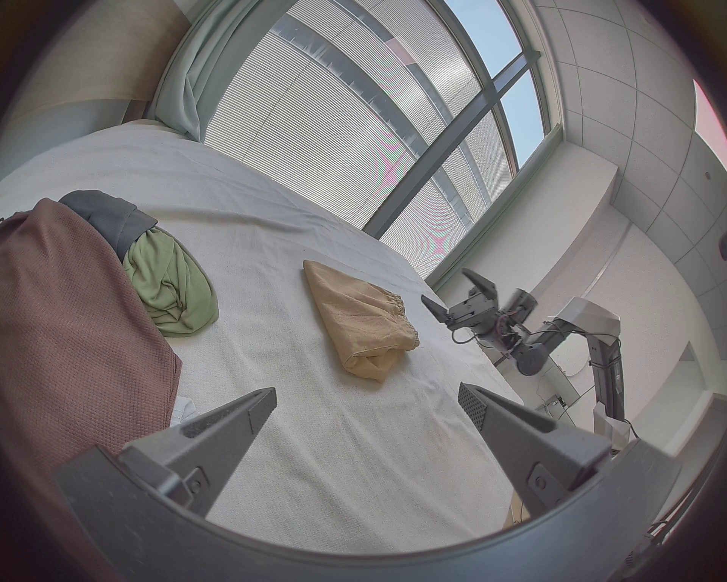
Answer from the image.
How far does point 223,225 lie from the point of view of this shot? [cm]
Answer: 32.5 cm
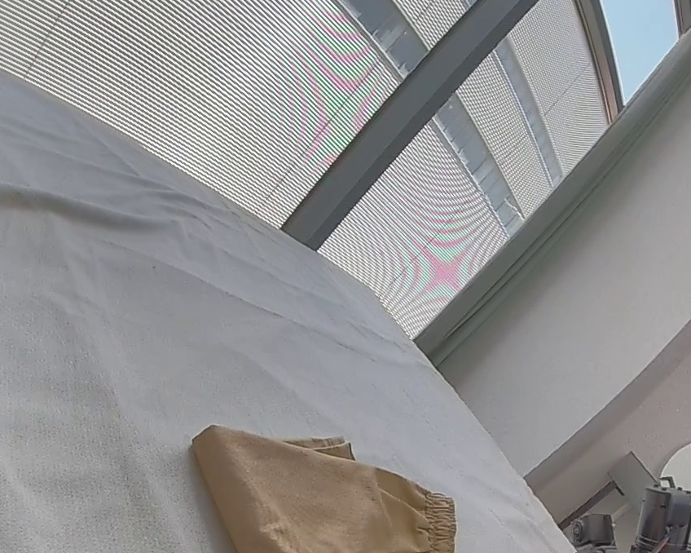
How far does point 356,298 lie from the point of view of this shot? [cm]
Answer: 139.6 cm
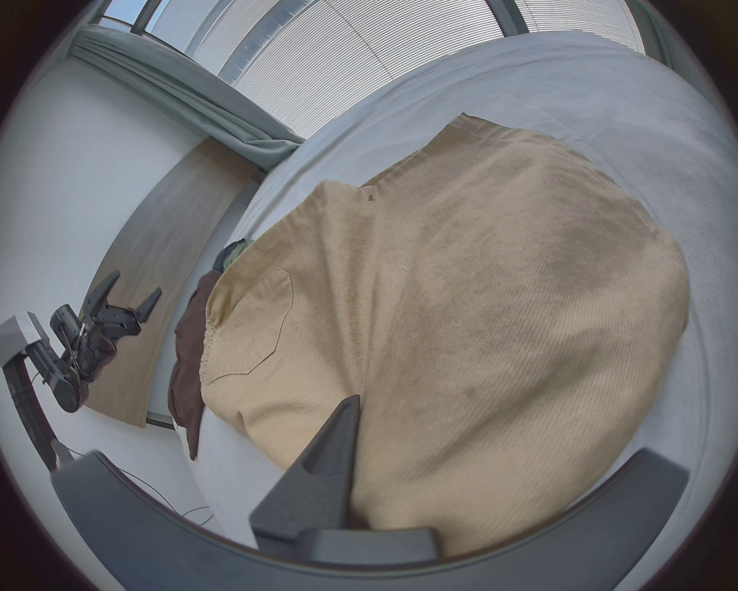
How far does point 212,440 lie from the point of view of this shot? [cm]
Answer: 22.3 cm
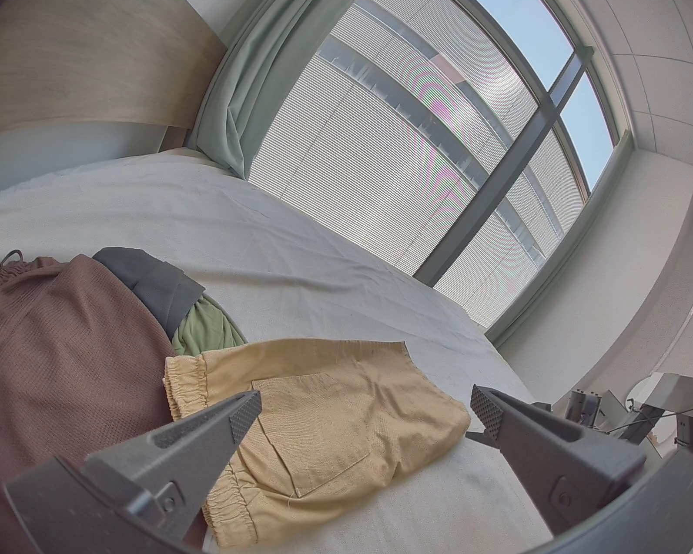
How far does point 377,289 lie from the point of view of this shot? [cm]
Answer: 80.0 cm
